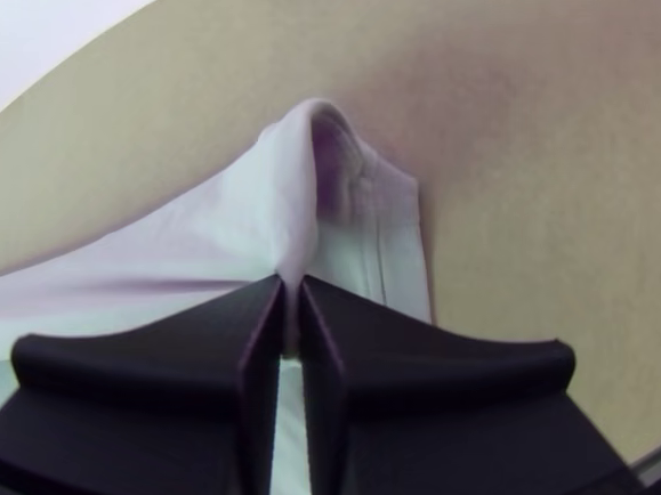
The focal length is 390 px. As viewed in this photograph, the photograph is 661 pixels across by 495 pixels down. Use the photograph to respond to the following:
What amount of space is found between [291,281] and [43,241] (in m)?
0.26

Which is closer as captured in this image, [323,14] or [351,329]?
[351,329]

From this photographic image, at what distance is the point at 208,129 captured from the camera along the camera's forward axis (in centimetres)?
20.6

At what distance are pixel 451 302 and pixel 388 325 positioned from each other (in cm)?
10.8

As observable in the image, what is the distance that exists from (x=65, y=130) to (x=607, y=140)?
0.36m

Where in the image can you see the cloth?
[202, 232]

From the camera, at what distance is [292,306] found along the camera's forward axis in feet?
0.33

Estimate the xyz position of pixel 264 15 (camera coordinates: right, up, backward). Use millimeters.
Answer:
(-37, 135, -198)

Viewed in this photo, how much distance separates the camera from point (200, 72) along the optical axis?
21.0cm

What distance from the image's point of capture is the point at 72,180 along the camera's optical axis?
0.793 ft

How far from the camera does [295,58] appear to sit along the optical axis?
0.19 m

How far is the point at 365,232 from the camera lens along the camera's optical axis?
16.2cm

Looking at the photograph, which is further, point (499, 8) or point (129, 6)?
point (129, 6)

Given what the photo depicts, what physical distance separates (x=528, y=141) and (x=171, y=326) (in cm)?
16.2

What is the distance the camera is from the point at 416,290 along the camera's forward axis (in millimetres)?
166

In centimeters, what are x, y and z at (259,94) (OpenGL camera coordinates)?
(-3.8, 8.2, -19.7)

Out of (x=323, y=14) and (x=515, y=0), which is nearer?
(x=515, y=0)

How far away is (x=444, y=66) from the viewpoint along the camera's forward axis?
169 millimetres
